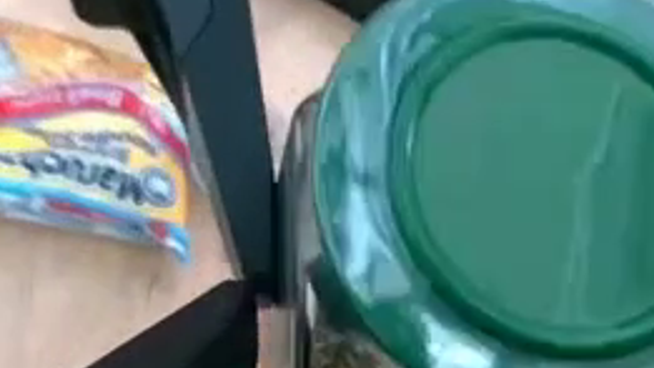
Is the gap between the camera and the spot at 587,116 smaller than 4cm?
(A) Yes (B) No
B
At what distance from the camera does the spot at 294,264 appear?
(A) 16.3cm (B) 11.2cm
B
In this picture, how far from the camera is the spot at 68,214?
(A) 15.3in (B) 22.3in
A
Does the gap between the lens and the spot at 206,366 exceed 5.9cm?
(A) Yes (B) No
A
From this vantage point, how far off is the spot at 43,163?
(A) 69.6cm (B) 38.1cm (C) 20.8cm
B
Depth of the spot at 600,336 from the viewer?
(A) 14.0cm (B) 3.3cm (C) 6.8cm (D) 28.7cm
C
